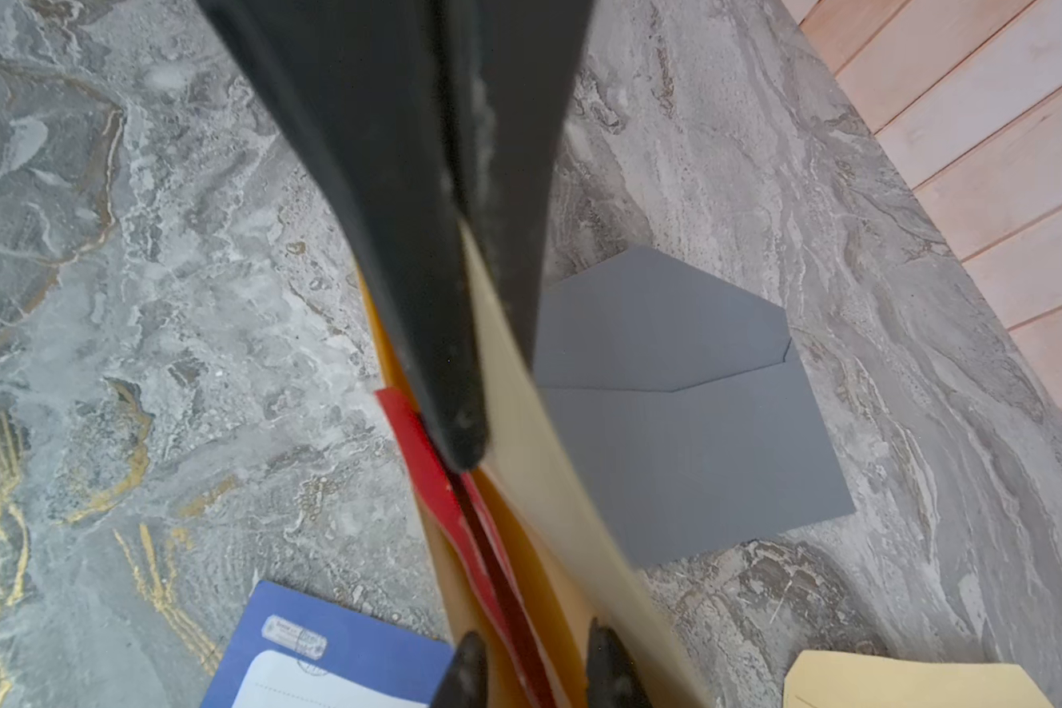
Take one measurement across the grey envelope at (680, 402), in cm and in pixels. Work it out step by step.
Physical size ~ 17.3 cm
Opposite edges: (626, 251), (731, 545)
Size in the image = sqrt((731 - 626)**2 + (545 - 251)**2) = 312 px
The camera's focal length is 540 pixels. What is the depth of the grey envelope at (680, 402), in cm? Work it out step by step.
Distance = focal length * physical size / size in the image = 540 * 17.3 / 312 = 29.9 cm
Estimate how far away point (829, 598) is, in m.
0.300
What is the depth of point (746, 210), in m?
0.402
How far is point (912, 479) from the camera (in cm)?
35.8
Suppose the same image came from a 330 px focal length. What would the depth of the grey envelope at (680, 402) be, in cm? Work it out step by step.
Distance = focal length * physical size / size in the image = 330 * 17.3 / 312 = 18.3 cm
